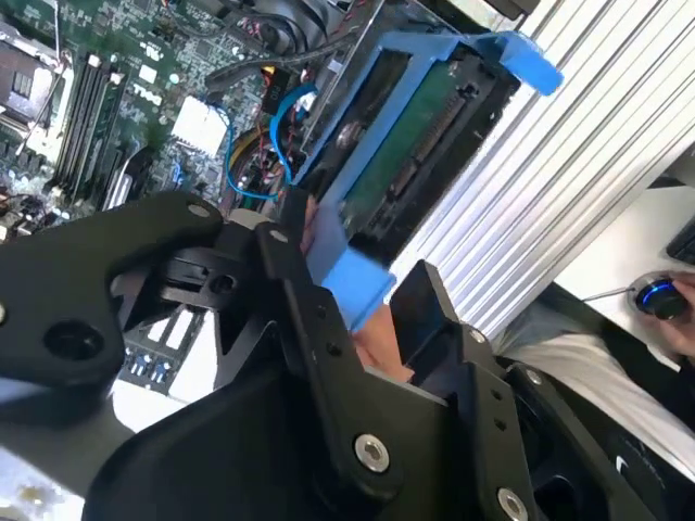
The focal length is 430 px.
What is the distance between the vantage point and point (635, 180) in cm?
47.7

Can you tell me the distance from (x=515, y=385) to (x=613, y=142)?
1.454 feet

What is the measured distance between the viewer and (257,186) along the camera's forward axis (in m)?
0.432

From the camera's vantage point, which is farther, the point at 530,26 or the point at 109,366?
the point at 530,26

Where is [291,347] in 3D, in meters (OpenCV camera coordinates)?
(-0.010, 0.017, 0.083)

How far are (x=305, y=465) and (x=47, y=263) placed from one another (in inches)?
2.08

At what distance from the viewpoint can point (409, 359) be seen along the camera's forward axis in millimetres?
132

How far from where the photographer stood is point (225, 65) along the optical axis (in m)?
0.391

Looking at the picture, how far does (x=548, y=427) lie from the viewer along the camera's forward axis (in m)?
0.098

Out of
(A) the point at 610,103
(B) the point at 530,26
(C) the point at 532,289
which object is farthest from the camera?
(C) the point at 532,289

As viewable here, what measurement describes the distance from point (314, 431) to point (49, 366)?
0.126 feet

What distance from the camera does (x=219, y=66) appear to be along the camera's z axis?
391 millimetres

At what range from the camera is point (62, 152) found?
423mm

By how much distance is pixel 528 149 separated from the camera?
45.3 centimetres

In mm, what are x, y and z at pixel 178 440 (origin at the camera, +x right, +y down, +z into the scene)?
(-24, 26, 61)

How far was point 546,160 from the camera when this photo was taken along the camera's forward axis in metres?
0.460

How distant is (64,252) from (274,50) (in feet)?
1.205

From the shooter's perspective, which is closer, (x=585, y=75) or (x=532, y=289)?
(x=585, y=75)

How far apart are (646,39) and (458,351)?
0.446 meters

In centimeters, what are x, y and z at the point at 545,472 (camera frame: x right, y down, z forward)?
(4.4, 4.8, 9.4)

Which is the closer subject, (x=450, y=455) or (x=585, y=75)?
(x=450, y=455)

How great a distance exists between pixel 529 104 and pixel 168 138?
0.362 meters

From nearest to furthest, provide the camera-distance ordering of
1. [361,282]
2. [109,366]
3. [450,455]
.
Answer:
[109,366] < [450,455] < [361,282]
